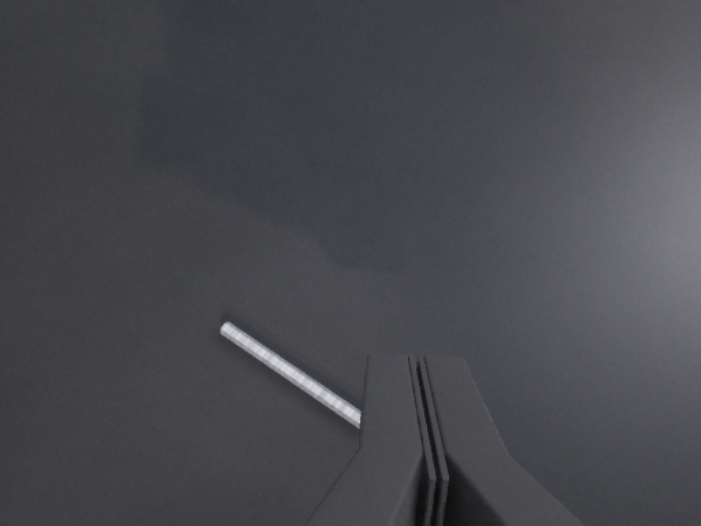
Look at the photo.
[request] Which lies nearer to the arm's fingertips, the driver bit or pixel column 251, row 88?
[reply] driver bit
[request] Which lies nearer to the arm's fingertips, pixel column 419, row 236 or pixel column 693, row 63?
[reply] pixel column 419, row 236
